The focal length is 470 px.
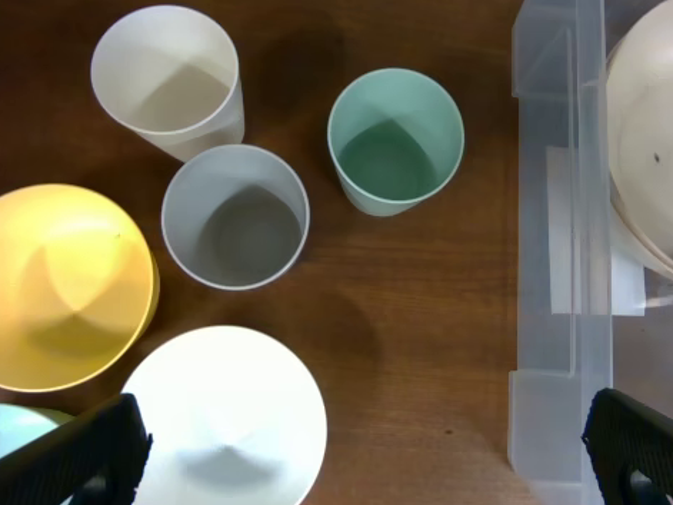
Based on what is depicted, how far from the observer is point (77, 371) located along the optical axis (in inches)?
11.48

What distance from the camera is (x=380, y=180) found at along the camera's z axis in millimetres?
335

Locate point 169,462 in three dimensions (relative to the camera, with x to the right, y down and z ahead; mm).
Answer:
(-105, 133, 299)

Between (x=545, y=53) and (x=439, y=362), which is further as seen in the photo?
(x=545, y=53)

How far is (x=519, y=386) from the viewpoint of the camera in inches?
12.42

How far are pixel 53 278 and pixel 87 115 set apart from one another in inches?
4.64

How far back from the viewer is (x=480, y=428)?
311 millimetres

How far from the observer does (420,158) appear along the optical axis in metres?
0.32

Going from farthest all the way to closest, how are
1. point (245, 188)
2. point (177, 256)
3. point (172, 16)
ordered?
1. point (245, 188)
2. point (172, 16)
3. point (177, 256)

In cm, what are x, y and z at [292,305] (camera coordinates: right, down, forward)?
(-3.0, 3.6, 32.4)

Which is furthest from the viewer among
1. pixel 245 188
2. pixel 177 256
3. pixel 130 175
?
pixel 130 175

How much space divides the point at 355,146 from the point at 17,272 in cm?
23.8

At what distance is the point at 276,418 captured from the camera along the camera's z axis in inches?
12.14

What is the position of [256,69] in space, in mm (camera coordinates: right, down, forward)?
(-59, -136, 351)

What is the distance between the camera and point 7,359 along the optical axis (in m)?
0.29

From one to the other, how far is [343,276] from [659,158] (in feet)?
0.80

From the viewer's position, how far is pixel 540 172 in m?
0.34

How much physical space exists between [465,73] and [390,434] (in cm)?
27.1

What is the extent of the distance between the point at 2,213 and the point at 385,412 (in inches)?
10.54

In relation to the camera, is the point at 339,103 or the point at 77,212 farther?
the point at 77,212

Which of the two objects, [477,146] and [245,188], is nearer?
[245,188]

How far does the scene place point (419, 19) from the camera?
0.36 metres

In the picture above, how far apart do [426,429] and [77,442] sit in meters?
0.27
